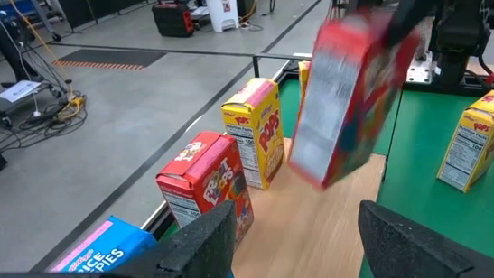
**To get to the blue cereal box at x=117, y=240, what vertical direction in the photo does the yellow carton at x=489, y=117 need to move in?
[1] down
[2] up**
[1] down

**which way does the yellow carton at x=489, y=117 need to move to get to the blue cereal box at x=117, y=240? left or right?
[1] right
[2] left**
[2] left

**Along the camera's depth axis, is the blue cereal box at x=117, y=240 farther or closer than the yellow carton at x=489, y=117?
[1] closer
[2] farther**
[1] closer

